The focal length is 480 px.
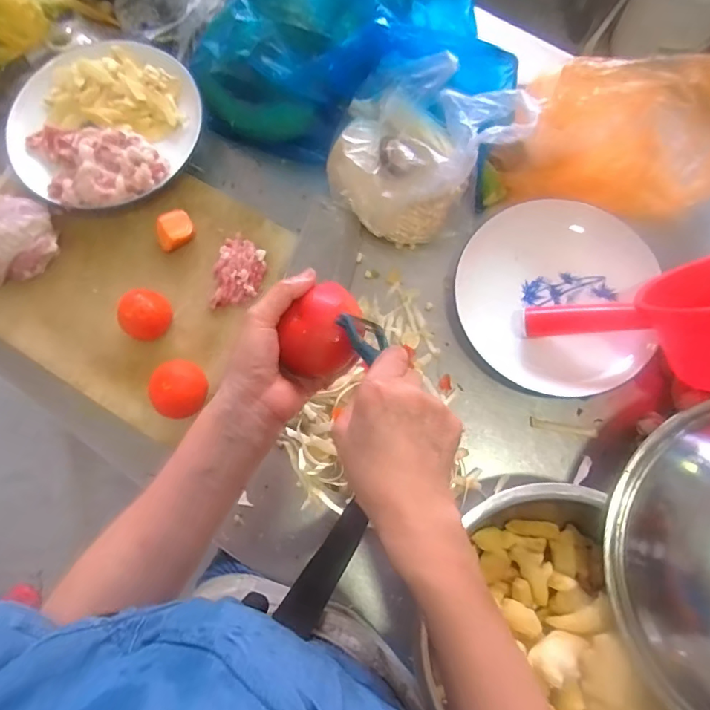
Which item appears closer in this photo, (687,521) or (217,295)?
(687,521)

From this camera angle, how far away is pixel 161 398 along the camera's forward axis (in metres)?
0.52

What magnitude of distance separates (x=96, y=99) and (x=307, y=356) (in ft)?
1.63

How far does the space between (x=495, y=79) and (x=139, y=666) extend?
25.00 inches

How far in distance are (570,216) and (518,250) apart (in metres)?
0.07

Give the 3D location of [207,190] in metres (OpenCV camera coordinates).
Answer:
(-0.194, -0.216, 0.635)

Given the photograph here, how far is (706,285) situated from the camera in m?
0.49

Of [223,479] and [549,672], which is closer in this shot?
[223,479]

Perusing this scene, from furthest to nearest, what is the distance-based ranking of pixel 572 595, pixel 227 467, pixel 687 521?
pixel 572 595 > pixel 687 521 > pixel 227 467

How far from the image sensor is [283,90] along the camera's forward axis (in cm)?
59.8

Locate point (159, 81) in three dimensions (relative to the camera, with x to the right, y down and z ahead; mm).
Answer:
(-254, -356, 627)

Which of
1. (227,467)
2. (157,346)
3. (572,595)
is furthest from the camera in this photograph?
(157,346)

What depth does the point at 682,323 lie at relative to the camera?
487 mm

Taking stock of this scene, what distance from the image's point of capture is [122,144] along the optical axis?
590 mm

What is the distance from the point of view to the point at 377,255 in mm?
626

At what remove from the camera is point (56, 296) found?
610 mm

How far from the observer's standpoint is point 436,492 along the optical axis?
1.034 ft

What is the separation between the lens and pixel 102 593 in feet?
1.12

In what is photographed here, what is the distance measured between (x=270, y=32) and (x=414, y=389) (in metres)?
0.47

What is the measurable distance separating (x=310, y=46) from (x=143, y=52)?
0.777ft

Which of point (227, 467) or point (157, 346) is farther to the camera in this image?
point (157, 346)

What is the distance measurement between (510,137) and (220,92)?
383 millimetres

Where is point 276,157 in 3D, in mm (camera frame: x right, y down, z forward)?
(-109, -275, 671)
